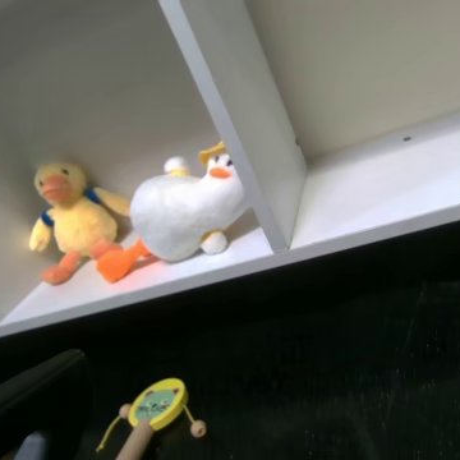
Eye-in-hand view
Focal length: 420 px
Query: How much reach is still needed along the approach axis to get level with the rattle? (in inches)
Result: 6.2 inches.
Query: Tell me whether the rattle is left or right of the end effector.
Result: Left.
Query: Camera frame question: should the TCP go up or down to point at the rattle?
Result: Down.
